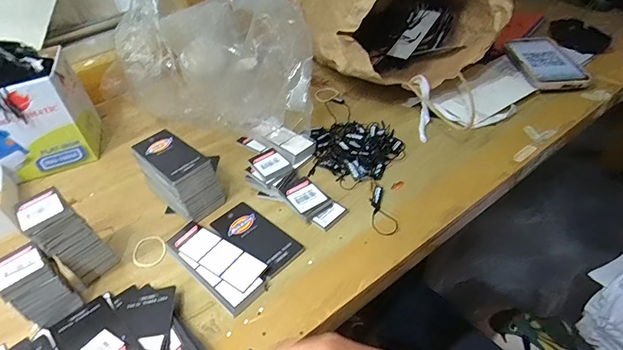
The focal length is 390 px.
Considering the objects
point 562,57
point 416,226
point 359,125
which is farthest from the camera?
point 562,57

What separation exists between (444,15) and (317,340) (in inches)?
24.51

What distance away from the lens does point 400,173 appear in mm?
467

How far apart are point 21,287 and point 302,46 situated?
362mm

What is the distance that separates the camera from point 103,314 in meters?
0.351

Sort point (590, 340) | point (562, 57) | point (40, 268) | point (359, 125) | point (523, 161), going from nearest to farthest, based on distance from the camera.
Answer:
point (40, 268), point (523, 161), point (359, 125), point (562, 57), point (590, 340)

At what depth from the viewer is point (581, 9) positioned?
2.598 feet

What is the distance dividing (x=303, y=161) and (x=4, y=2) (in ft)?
1.791

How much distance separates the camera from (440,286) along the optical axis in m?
0.985

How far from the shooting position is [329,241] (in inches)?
15.83

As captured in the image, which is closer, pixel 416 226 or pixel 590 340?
pixel 416 226

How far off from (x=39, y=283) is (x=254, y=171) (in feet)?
0.778

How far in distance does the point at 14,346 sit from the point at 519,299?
965 mm

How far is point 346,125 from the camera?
536 mm

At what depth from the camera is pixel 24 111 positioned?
49.7cm

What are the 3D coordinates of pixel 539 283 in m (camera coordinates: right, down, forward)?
(0.534, 0.254, 0.904)

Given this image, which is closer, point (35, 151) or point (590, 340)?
point (35, 151)

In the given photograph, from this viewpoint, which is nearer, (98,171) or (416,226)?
(416,226)

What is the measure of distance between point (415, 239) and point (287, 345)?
0.164 meters

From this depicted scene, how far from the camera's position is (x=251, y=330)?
1.111 feet

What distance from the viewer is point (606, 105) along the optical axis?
0.550 meters

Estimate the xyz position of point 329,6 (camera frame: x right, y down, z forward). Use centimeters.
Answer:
(2.7, -25.6, 58.4)

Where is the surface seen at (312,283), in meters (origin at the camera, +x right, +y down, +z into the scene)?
(0.001, 0.103, 0.365)
